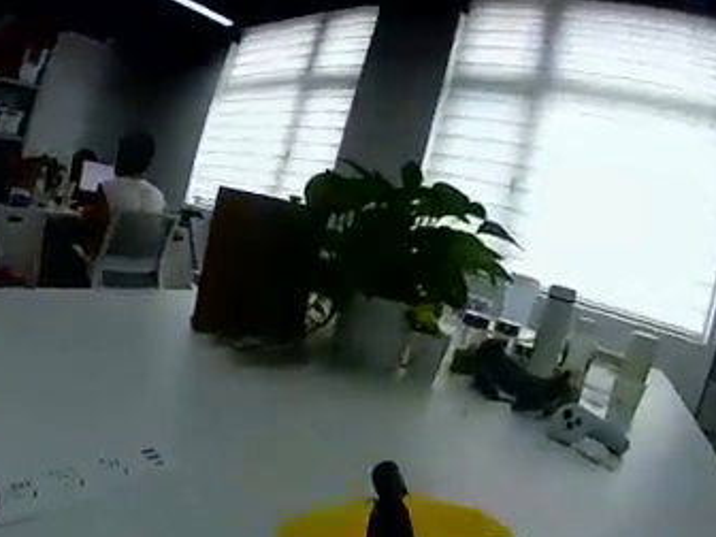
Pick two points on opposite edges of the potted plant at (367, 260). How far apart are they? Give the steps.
Real span ≈ 31.3 cm
Edge pixels: (316, 300), (460, 190)
Span in the image = √((460 - 316)² + (300 - 190)²) = 181 px
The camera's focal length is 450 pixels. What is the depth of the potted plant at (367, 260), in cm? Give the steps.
Depth = focal length × real span / span in the image = 450 × 31.3 / 181 = 77.8 cm
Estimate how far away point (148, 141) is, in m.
2.174
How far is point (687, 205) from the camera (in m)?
1.854
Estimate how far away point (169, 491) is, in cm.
29.1
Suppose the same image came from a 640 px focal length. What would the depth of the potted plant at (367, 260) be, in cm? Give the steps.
Depth = focal length × real span / span in the image = 640 × 31.3 / 181 = 110.7 cm
